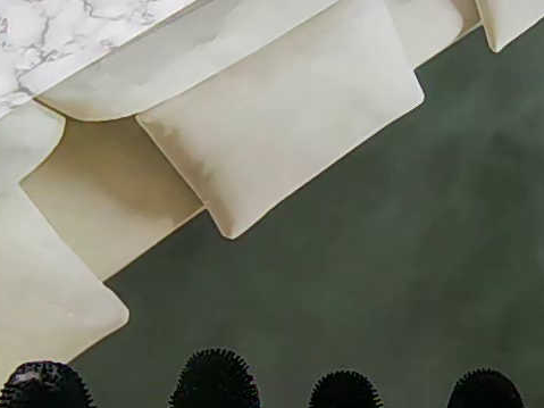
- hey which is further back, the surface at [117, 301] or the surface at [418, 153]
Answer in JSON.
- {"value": "surface at [418, 153]"}
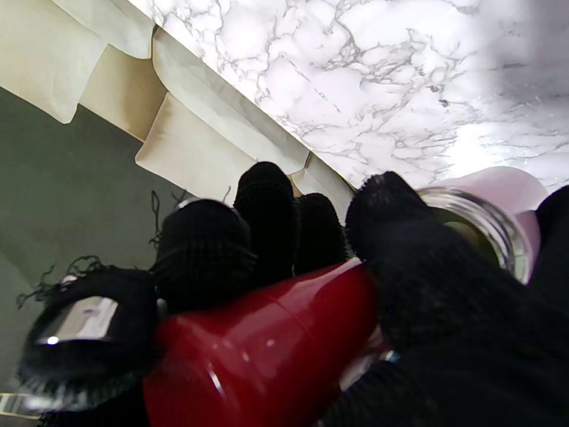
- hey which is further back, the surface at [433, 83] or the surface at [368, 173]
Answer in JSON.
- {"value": "surface at [368, 173]"}
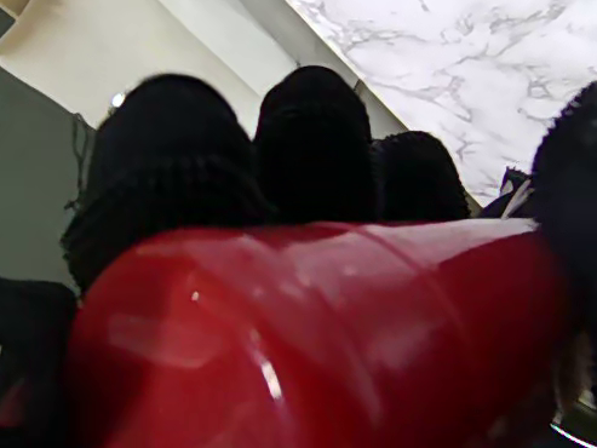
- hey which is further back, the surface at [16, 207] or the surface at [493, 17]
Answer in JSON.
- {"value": "surface at [16, 207]"}
